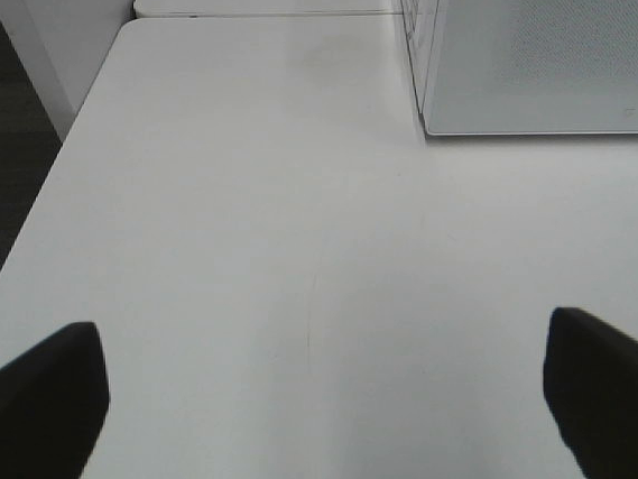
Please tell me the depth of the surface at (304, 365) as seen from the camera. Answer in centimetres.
38.9
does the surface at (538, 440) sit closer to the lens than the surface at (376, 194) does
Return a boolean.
True
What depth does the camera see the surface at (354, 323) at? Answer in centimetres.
41.0
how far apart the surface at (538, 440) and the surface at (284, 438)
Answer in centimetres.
15.8
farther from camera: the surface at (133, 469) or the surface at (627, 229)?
surface at (627, 229)
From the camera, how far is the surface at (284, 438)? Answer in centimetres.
35.8
